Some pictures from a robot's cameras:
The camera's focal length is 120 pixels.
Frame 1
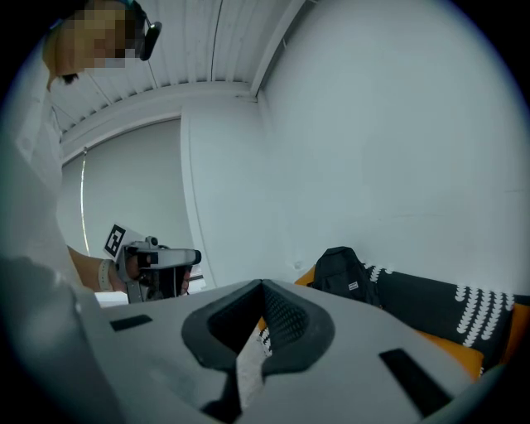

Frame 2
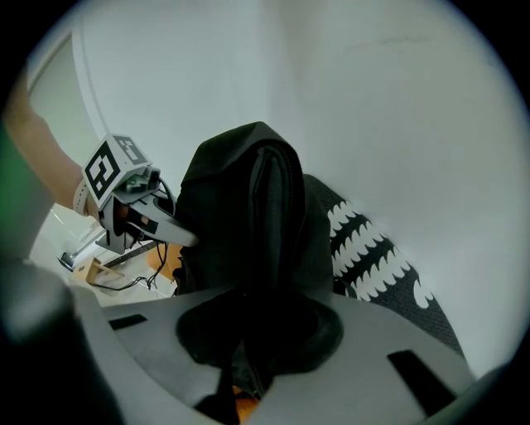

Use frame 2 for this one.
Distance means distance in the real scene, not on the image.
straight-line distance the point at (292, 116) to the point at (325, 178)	21.0 centimetres
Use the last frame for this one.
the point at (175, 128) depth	61.3 centimetres
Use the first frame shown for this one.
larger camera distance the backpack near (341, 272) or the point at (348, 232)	The point at (348, 232)
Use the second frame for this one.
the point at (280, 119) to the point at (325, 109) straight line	21.3 centimetres
